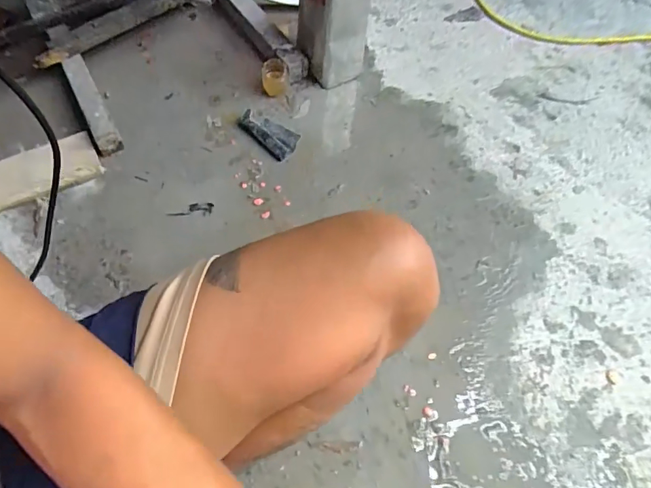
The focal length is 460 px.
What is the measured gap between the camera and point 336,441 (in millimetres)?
654

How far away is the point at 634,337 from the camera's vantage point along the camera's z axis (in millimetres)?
779

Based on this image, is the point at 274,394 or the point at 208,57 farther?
the point at 208,57

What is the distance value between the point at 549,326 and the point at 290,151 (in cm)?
55.2

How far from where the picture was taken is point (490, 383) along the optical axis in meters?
0.720

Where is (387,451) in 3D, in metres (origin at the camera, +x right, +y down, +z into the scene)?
(0.081, 0.290, 0.654)

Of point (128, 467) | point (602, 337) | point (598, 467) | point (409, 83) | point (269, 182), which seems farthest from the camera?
point (409, 83)

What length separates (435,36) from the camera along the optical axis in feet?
3.840

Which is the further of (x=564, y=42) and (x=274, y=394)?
(x=564, y=42)

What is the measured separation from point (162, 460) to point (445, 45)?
1.157 metres

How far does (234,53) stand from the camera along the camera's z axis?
1.087m

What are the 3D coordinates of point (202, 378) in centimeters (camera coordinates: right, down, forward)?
(-9.5, 10.2, 33.4)

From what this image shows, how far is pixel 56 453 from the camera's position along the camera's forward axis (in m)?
0.250

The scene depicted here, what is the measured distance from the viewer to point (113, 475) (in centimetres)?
24.9

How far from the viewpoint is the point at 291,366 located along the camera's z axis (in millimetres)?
336

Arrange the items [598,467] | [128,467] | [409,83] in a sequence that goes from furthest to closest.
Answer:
[409,83] > [598,467] > [128,467]

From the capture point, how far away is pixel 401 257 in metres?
0.354

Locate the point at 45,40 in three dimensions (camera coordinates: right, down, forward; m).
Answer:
(-0.681, -0.495, 1.021)

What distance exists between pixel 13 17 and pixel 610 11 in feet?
4.837

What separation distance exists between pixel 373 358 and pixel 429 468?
36.4cm

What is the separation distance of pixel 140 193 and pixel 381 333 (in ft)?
2.221

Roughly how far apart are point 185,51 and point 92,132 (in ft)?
1.245
